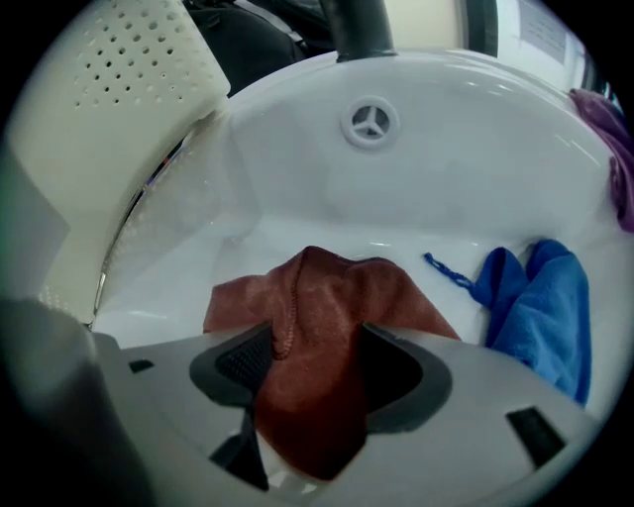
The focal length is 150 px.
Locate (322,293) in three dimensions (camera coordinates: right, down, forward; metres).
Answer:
(0.005, 0.029, 0.099)

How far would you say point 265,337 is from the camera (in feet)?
0.262

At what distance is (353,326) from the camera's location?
88 mm

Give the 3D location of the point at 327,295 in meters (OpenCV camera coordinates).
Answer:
(0.008, 0.030, 0.098)

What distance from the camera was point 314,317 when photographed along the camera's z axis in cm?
9.0

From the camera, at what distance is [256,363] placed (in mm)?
67

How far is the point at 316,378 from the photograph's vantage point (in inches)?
2.79

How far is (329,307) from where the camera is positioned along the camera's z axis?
94 millimetres

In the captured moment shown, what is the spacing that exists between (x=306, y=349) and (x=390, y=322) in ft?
0.183

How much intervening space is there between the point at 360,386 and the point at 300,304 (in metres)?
0.063

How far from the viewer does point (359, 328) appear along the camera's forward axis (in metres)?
0.087

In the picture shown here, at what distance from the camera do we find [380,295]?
9.5 centimetres

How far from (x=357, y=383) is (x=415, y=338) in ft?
0.140

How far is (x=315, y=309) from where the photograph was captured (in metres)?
0.093

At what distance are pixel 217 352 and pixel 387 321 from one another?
0.312 ft

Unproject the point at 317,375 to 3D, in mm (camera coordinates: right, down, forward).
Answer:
(1, 72, 72)
